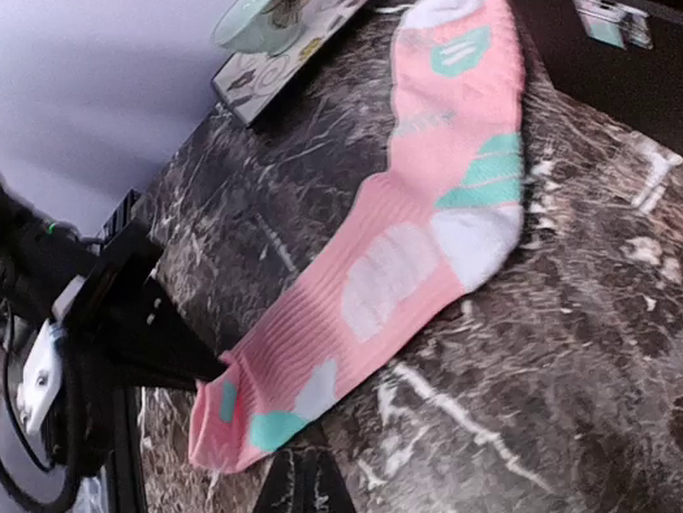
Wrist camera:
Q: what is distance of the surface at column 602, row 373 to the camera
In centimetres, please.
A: 14.5 cm.
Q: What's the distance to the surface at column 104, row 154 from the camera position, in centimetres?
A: 55.7 cm.
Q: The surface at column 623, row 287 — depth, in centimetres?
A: 15.3 cm.
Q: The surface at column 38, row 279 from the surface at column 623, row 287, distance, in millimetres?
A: 273 mm.
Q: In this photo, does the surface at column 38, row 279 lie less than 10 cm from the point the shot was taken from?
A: Nope.
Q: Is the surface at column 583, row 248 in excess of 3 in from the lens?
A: Yep.
